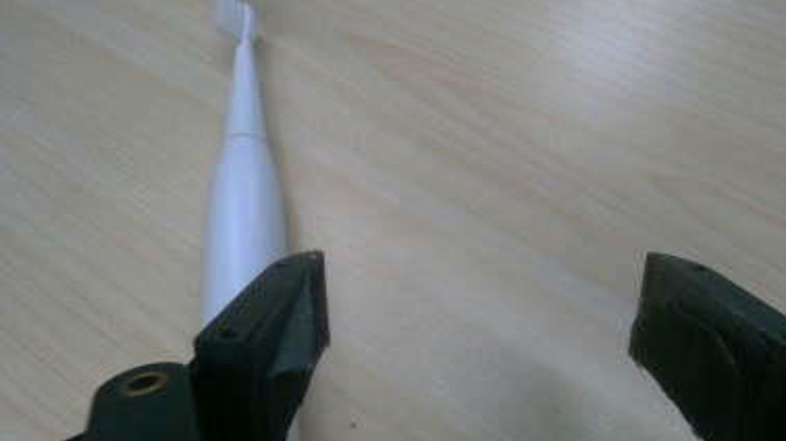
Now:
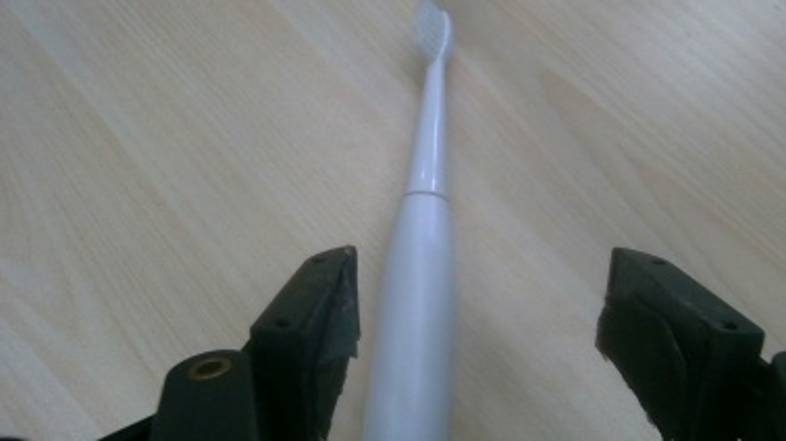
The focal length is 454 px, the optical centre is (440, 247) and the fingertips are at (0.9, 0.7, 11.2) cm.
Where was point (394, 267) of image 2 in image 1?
[216, 204]
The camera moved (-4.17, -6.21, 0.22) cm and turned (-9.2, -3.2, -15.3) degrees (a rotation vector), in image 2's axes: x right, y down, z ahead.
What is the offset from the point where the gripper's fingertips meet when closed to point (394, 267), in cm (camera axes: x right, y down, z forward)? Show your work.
Match in image 1: (216, 204)
Lens distortion: small
Without the rotation = (216, 204) rotated by (9.2, 3.2, 15.3) degrees = (268, 76)
Shift in y = 76 − 267 = -191 px
Pixels from centre = 76 − 247 = -171 px
Depth = (focal length × move down − pixels from centre × move ahead) / shift = (454 × (-6.21) − (-171) × 0.22) / (-191) = (-2819.34 − (-37.62)) / (-191) = -2781.72 / (-191) = 14.6 cm
Right of the camera = (x − centre x) × depth / focal length = (394 − 440) × 14.6 / 454 = -1.5 cm
Down from the camera = (y − centre y) × depth / focal length = (267 − 247) × 14.6 / 454 = 0.6 cm
Offset = (right, down, depth) − fingertips = (-1.5, 0.6, 14.6) − (0.9, 0.7, 11.2) = (-2.4, -0.1, 3.4) cm
Between the fingers? no
